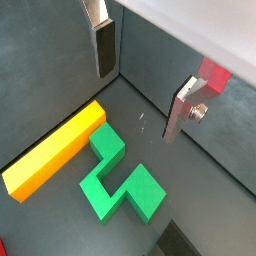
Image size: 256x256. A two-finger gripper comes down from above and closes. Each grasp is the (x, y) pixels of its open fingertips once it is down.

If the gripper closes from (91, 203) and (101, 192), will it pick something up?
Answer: No

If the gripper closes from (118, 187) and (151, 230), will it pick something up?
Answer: Yes

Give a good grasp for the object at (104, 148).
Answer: [[86, 212], [109, 187]]

